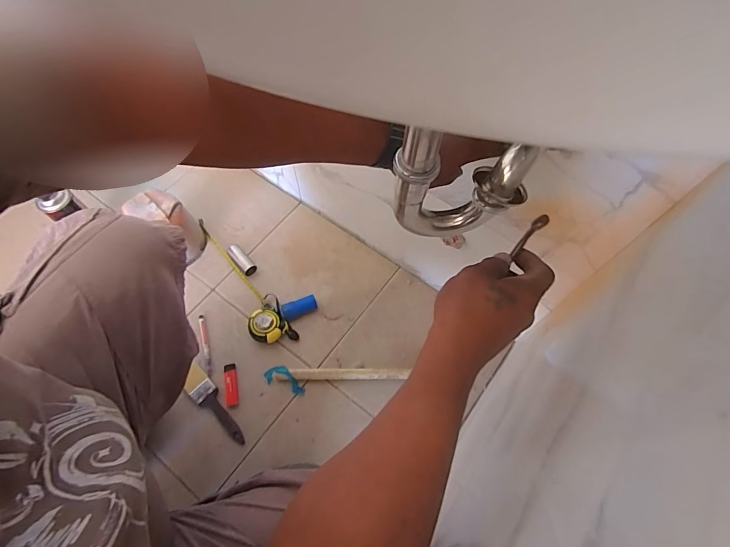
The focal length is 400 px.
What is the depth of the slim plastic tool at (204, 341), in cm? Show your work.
Opposite edges: (201, 314), (209, 375)
True size across the line of sight ≈ 12.8 cm
Apparent size = √((209 − 201)² + (375 − 314)²) = 62 px
Distance = focal length × true size / apparent size = 400 × 12.8 / 62 = 82.6 cm
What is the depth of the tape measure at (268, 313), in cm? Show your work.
Opposite edges: (200, 220), (276, 342)
True size across the line of sight ≈ 31.6 cm
Apparent size = √((276 − 200)² + (342 − 220)²) = 144 px
Distance = focal length × true size / apparent size = 400 × 31.6 / 144 = 87.8 cm
